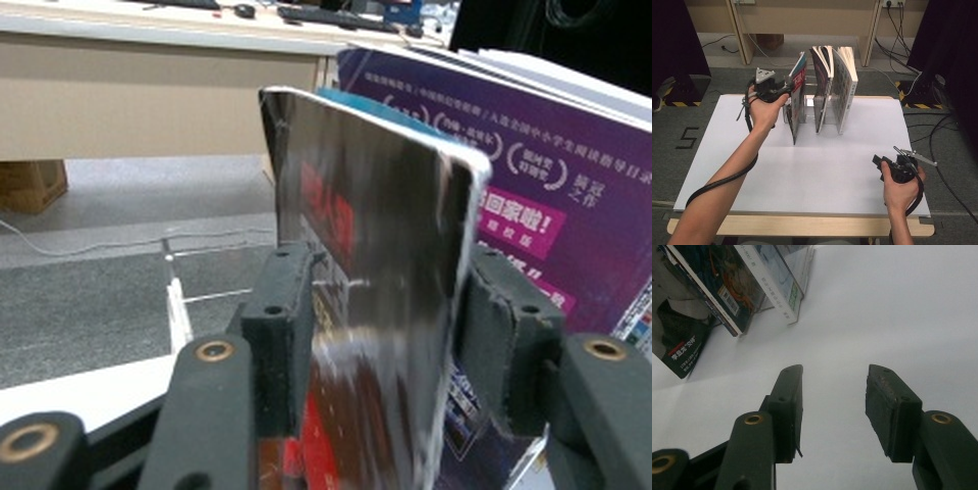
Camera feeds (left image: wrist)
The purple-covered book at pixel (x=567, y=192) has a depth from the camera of 7.0 inches.
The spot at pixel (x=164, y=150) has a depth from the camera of 56.8 inches.
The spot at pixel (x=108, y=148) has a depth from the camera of 54.1 inches.
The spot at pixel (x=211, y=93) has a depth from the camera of 54.6 inches.
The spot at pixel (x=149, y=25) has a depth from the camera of 47.9 inches.
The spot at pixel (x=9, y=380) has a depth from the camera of 42.7 inches.
